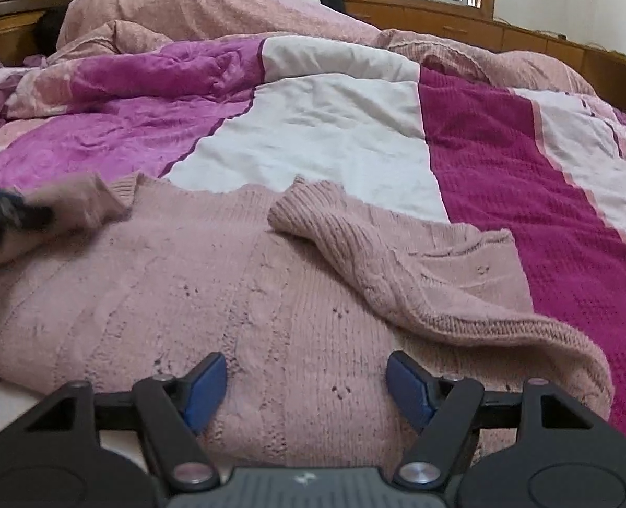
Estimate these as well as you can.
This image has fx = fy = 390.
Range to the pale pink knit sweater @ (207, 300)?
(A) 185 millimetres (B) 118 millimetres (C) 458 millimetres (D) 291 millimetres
A

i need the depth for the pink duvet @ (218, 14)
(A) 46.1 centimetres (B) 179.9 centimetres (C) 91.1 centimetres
C

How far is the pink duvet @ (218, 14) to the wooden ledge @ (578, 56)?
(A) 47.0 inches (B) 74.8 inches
B

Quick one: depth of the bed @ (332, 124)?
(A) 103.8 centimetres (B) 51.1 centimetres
B

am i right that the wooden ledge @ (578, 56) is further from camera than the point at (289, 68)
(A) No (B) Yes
B

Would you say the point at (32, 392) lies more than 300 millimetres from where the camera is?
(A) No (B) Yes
A

